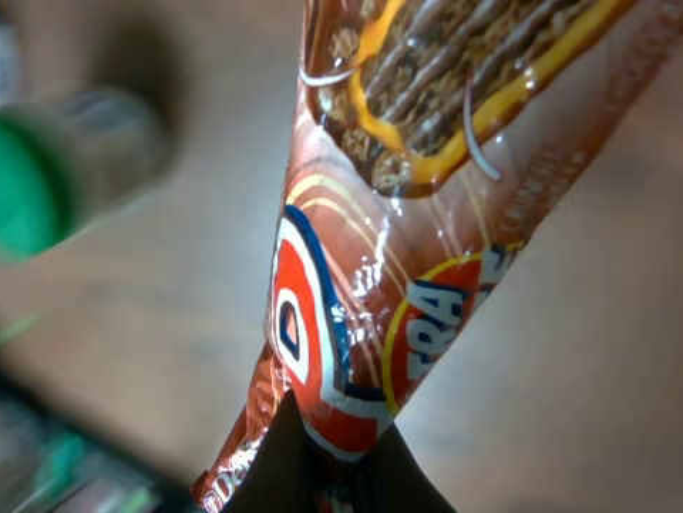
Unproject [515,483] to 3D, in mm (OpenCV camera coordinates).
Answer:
(103, 135, 277)

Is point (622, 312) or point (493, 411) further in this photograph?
point (493, 411)

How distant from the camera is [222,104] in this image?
229 millimetres

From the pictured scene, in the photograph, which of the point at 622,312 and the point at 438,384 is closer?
the point at 622,312

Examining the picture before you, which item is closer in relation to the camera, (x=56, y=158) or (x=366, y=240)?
(x=366, y=240)

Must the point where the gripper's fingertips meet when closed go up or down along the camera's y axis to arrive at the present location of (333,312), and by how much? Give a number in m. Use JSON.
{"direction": "up", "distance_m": 0.027}

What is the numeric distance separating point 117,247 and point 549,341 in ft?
0.871

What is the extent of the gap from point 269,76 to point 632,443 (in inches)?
10.06

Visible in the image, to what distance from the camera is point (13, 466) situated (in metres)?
0.427

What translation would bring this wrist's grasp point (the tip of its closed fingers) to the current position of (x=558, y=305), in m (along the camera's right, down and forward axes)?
(0.105, -0.012, 0.123)

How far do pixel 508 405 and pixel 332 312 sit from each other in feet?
0.727

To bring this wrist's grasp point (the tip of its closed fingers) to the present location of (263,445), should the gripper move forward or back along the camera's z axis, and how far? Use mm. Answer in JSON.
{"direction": "back", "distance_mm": 27}

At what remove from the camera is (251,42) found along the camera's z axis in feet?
0.688

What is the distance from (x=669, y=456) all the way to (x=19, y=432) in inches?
20.43

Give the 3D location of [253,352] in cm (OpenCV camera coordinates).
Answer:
(-5.8, 6.3, 30.3)

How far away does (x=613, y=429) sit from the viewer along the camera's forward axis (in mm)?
238

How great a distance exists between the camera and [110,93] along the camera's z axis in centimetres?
24.5

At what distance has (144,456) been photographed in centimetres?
41.5

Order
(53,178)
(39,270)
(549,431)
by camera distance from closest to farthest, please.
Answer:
1. (53,178)
2. (549,431)
3. (39,270)

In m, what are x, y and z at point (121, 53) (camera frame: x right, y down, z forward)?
(-0.115, -0.106, 0.234)

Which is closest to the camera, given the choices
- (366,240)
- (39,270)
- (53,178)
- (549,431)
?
(366,240)

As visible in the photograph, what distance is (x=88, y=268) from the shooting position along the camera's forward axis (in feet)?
1.056

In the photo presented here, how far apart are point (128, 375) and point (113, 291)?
0.083m

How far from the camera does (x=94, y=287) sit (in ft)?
1.078

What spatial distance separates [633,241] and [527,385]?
0.298ft

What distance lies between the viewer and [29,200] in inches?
7.50

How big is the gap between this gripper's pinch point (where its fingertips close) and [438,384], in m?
0.182
